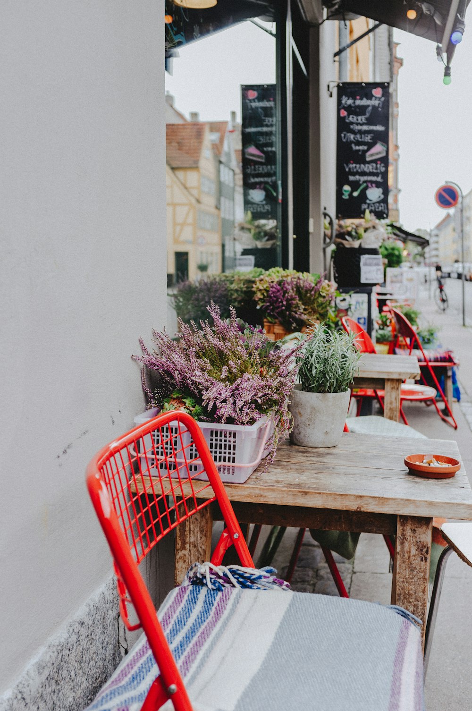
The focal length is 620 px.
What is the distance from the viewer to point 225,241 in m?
3.93

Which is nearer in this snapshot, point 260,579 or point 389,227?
point 260,579

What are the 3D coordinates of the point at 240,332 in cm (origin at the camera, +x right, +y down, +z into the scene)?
(2, -9, 237)

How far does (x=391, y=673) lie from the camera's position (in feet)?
4.29

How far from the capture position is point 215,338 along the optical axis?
6.86 ft

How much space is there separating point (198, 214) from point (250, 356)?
1.50 metres

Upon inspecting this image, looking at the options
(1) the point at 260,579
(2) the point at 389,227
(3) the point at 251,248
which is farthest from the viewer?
(2) the point at 389,227

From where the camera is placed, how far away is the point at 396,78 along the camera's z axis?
3422 centimetres

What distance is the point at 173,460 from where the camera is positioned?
1693 millimetres

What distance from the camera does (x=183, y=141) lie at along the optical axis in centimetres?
320

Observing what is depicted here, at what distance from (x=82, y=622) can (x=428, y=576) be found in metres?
0.99

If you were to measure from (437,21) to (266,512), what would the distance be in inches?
204

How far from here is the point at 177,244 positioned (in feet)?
10.2

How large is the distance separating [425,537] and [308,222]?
15.8 ft

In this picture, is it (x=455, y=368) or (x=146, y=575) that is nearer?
(x=146, y=575)

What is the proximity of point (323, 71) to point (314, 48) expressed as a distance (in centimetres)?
31

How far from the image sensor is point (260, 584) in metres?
1.66

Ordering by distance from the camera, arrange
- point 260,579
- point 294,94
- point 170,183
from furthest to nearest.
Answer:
point 294,94, point 170,183, point 260,579

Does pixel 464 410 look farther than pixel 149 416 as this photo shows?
Yes

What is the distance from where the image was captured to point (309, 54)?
614cm

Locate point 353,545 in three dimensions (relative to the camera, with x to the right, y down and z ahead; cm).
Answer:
(49, 79, 260)

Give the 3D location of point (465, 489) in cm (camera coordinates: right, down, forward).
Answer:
(68, 40, 185)

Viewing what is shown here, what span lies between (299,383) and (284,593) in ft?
2.81
